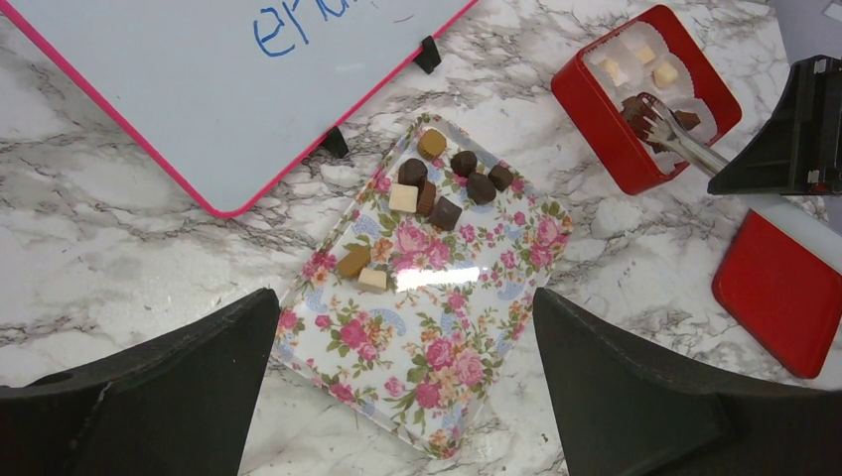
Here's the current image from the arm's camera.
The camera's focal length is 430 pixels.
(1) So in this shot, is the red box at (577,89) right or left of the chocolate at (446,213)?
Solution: right
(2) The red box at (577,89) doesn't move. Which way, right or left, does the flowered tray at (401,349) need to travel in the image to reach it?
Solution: right
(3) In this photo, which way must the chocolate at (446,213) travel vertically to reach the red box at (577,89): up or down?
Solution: up
